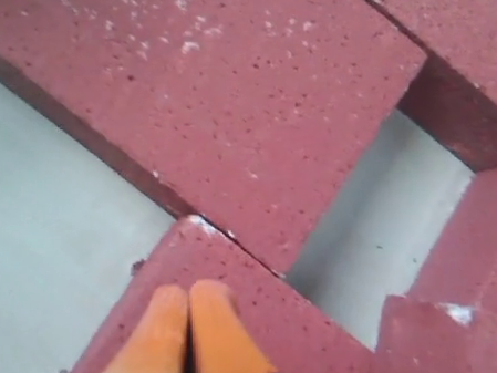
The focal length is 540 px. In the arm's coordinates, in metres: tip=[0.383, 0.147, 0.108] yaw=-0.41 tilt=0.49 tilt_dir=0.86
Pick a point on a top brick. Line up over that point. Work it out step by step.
Top brick: pixel (219, 68)
Spot straight below the gripper: (154, 294)
Offset right in the image ≈ 0.024 m
Offset up in the image ≈ 0.088 m
Image right, in the arm's axes = (cos(yaw), sin(yaw)) = (cos(-0.41), sin(-0.41)) = (0.917, -0.399)
Image up, in the arm's axes = (-sin(yaw), cos(yaw)) = (0.399, 0.917)
Move = offset right * image right + offset up * image up = 0.024 * (0.917, -0.399) + 0.088 * (0.399, 0.917) = (0.057, 0.071) m
New position = tip + move = (0.383, 0.147) + (0.057, 0.071) = (0.440, 0.218) m
Length of the move = sqrt(0.057^2 + 0.071^2) = 0.091 m
Lined up before the move (within 0.02 m)? 0.091 >= 0.02, so no
